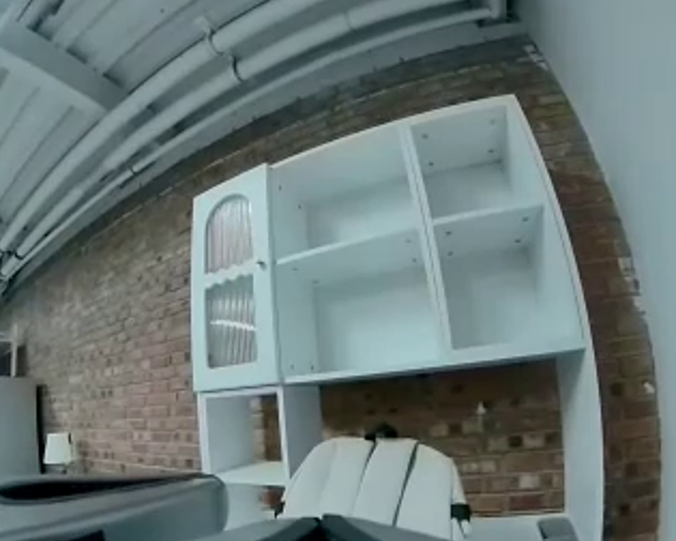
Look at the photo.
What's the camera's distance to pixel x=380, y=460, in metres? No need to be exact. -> 0.50 metres
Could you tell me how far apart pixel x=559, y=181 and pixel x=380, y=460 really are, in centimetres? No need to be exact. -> 104 centimetres
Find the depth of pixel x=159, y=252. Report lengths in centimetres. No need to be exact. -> 162 centimetres
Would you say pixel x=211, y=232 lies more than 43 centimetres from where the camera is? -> yep
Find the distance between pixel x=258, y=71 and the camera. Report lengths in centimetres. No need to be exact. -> 133 centimetres
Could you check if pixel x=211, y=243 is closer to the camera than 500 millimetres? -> nope
